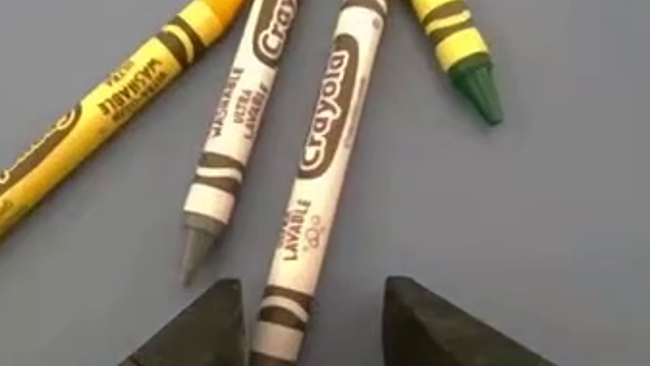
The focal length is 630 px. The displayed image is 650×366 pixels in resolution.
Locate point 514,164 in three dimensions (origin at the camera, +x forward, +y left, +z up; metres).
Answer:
(0.118, -0.034, 0.003)

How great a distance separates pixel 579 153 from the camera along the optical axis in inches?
4.65

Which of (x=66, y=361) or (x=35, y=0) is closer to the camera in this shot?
(x=66, y=361)

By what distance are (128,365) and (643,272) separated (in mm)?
87

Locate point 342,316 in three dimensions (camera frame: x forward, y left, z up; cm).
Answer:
(11.1, -0.3, -2.4)

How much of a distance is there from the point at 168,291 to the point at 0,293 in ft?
0.110

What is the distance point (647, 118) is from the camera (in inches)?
4.71

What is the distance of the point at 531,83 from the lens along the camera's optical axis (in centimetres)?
12.2

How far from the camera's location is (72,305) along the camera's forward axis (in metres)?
0.113

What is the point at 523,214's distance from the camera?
115 mm

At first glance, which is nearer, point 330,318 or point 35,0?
point 330,318

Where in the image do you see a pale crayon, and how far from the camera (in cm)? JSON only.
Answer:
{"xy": [313, 149], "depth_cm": 11.5}

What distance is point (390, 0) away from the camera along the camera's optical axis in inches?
5.05

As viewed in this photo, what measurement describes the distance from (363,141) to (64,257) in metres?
0.061

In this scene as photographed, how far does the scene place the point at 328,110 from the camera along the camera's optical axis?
0.117 meters

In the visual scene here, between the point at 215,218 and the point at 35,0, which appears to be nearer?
the point at 215,218

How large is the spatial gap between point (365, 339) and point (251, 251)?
26mm

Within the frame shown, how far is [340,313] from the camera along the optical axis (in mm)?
111
